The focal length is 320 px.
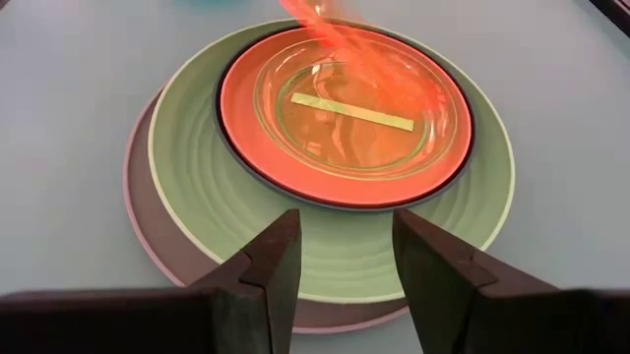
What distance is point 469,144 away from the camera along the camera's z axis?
22.2 centimetres

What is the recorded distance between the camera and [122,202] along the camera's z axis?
222 millimetres

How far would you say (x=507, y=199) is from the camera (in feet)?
0.663

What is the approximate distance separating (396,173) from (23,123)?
11.52 inches

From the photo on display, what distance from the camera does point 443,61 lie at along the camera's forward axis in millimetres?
284

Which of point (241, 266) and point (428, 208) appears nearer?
point (241, 266)

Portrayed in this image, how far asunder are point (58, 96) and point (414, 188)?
30.0 centimetres

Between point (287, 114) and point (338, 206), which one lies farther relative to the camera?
point (287, 114)

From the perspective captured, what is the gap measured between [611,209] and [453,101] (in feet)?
0.513

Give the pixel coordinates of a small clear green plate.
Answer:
[359, 112]

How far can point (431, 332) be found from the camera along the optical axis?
0.078 m

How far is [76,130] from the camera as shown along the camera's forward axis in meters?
0.253

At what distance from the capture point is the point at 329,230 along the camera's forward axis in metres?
0.217

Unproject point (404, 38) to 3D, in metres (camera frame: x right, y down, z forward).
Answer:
(0.081, -0.129, 0.293)

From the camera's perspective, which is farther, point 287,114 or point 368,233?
point 287,114

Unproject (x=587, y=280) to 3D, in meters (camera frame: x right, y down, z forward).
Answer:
(0.189, 0.071, 0.221)

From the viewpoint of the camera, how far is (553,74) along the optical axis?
35.4 centimetres

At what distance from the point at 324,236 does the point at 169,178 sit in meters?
0.106
